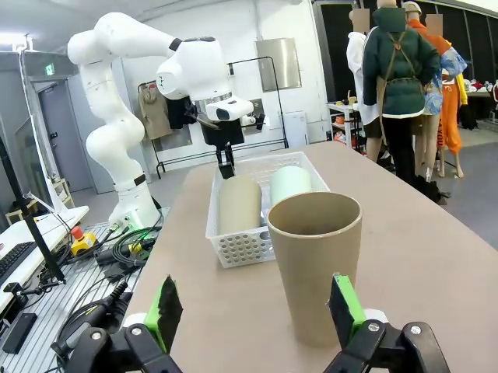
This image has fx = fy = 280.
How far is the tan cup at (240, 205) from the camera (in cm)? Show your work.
Actual size ≈ 7.1 cm
Opposite edges: (219, 205), (261, 205)
Apparent size = 261 - 219 = 42 px
Distance from the camera = focal length × actual size / apparent size = 280 × 7.1 / 42 = 47.3 cm
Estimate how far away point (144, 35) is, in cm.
59.8
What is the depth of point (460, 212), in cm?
173.7
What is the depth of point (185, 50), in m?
0.493
